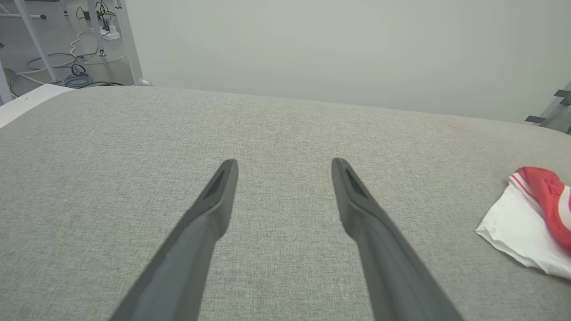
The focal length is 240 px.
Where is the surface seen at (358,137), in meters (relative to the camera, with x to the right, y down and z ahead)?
(0.103, -0.033, 0.338)

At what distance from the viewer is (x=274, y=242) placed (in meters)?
0.21

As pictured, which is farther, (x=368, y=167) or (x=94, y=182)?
(x=368, y=167)

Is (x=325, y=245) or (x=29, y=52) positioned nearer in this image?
(x=325, y=245)

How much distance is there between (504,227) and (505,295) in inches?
3.00

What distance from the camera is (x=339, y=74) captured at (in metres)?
0.61

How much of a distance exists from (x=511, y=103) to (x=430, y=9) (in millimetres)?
406

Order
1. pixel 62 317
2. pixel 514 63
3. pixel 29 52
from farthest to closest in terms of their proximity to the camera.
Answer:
pixel 29 52 → pixel 514 63 → pixel 62 317

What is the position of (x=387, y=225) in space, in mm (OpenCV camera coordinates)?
(30, 19, 73)

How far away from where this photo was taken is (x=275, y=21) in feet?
1.72

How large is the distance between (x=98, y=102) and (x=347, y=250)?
1.287ft

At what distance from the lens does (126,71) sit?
1167mm

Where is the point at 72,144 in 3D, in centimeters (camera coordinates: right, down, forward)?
(-24.8, -1.8, 25.9)

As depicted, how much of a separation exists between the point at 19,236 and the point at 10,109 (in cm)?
67.9

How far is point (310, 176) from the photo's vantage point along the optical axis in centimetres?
26.6

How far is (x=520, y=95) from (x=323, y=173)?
75.1 cm

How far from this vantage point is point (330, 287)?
0.19 m

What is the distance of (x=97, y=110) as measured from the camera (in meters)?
0.32

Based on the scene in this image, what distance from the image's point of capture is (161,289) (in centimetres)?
5.7

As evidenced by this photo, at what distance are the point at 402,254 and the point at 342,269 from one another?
15.0 centimetres

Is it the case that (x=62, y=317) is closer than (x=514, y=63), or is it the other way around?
(x=62, y=317)

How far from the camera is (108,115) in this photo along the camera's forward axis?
12.18 inches

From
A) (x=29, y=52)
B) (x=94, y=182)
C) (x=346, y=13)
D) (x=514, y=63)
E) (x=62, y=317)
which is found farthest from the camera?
(x=29, y=52)
